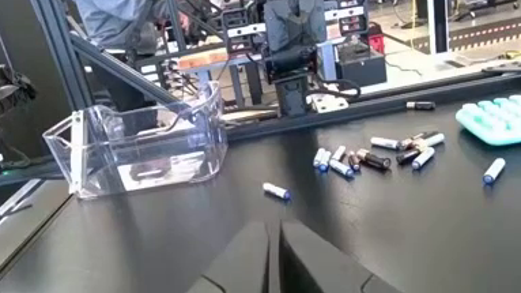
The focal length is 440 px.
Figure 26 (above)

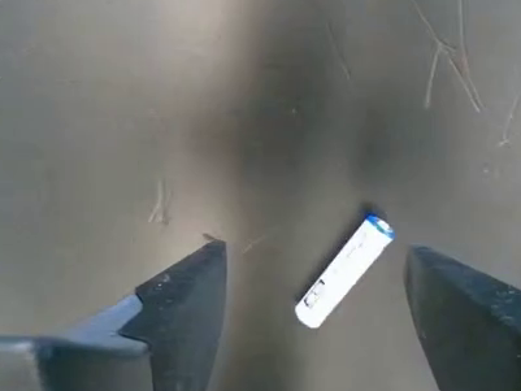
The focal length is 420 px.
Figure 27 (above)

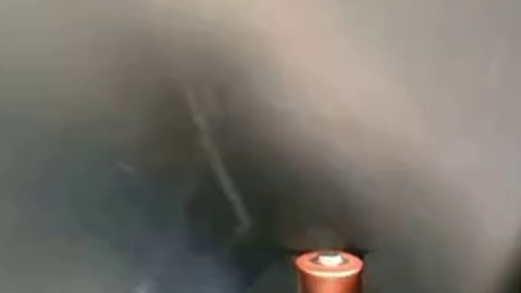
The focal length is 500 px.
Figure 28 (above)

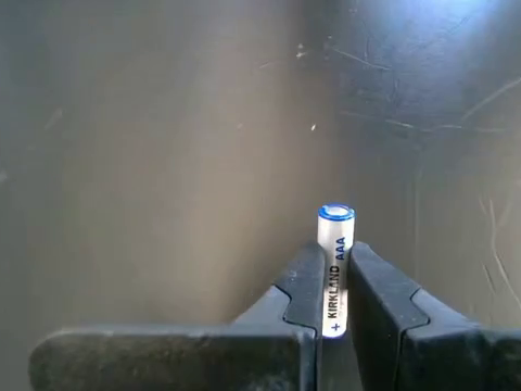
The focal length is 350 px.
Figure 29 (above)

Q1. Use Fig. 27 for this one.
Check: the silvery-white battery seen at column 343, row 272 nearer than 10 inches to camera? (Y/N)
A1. Y.

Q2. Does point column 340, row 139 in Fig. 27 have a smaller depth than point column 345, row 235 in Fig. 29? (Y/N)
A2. N.

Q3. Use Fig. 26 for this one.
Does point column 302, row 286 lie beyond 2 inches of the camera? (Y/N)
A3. Y.

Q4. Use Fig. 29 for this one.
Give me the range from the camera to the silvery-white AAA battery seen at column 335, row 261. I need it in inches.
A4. 4.0

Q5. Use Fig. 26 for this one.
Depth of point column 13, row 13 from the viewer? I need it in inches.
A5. 125.4

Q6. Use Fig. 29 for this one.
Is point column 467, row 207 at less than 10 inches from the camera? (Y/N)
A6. Y.

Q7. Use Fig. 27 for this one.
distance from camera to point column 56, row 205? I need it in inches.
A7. 5.6

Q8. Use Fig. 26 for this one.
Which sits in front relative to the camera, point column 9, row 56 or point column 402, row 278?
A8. point column 402, row 278

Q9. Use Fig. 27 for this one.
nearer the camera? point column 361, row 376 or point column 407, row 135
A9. point column 407, row 135

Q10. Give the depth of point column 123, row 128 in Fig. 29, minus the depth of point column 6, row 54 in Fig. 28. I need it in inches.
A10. 2.3

